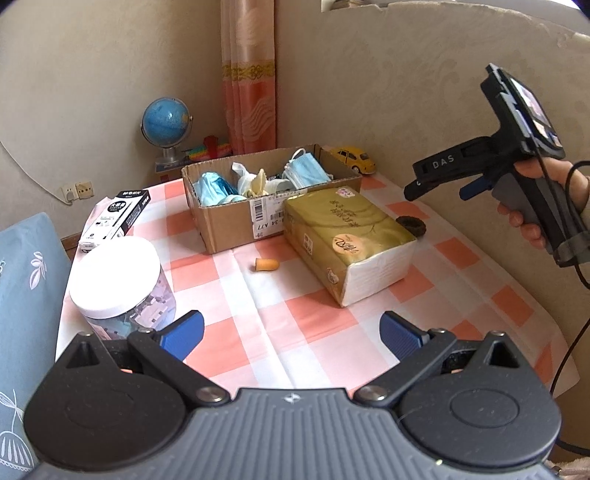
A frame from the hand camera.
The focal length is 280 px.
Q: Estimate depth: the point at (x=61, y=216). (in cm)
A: It's about 103.9 cm away.
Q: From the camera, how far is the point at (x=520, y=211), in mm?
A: It's roughly 195 mm from the lens.
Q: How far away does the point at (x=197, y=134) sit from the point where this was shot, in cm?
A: Around 118.5 cm.
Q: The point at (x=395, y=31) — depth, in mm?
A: That's 358 mm.
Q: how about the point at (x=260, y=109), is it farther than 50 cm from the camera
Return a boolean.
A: True
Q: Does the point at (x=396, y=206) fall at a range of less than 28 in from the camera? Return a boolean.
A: True
